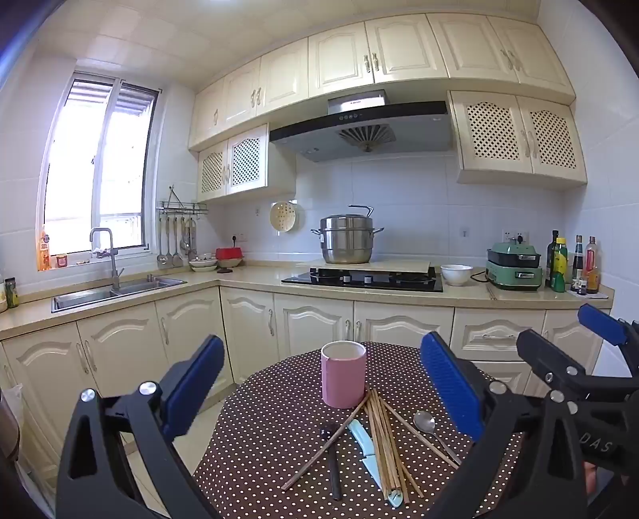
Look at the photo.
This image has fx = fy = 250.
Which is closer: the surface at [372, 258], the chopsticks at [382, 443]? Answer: chopsticks at [382, 443]
